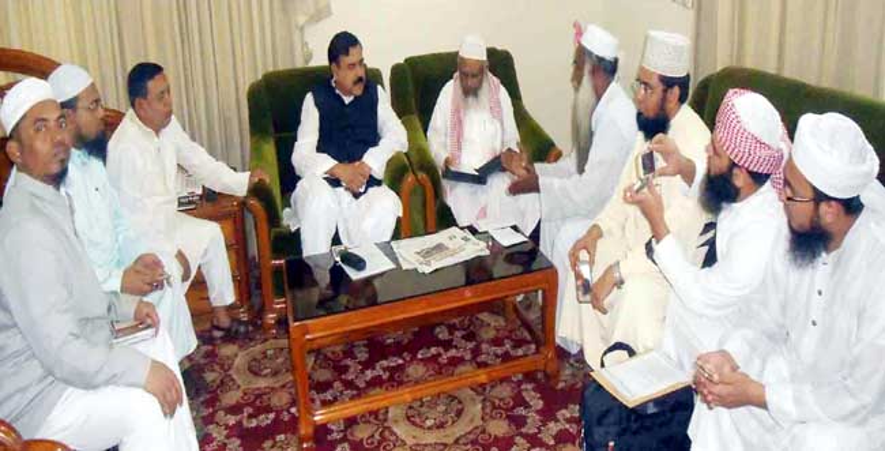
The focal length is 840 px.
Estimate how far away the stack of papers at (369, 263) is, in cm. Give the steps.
Edge pixels: (333, 248), (396, 266)
Actual size ≈ 25.8 cm
Size in the image = √((396 − 333)² + (266 − 248)²) = 66 px
Distance from the camera = focal length × actual size ÷ size in the image = 840 × 25.8 ÷ 66 = 328.4 cm
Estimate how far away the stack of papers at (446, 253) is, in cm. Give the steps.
Edge pixels: (398, 263), (486, 242)
Actual size ≈ 35.9 cm
Size in the image = √((486 − 398)² + (263 − 242)²) = 90 px
Distance from the camera = focal length × actual size ÷ size in the image = 840 × 35.9 ÷ 90 = 335.1 cm
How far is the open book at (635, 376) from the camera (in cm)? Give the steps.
Edge pixels: (591, 372), (691, 383)
Actual size ≈ 29.1 cm
Size in the image = √((691 − 591)² + (383 − 372)²) = 101 px
Distance from the camera = focal length × actual size ÷ size in the image = 840 × 29.1 ÷ 101 = 242.0 cm
